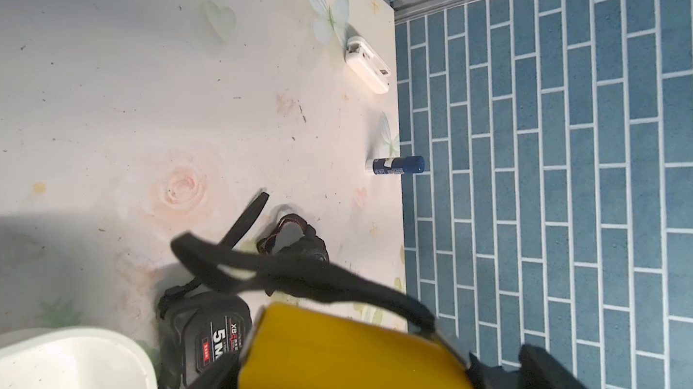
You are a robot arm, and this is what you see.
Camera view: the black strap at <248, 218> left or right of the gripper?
With respect to the fingers, the black strap at <248, 218> is located on the left.
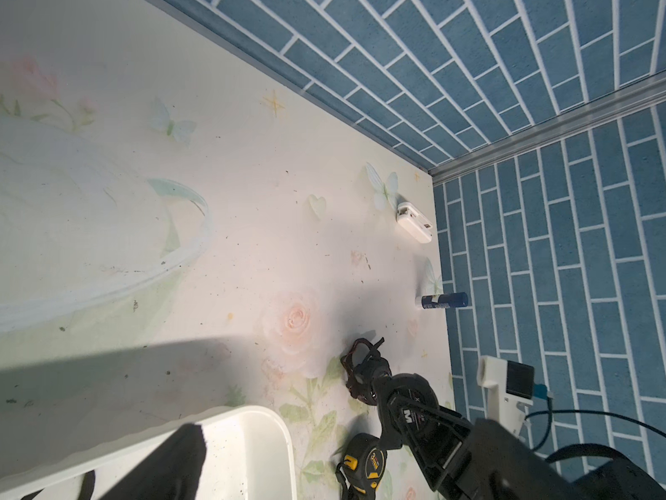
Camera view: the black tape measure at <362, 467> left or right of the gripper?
With respect to the fingers, the black tape measure at <362, 467> is located on the right.
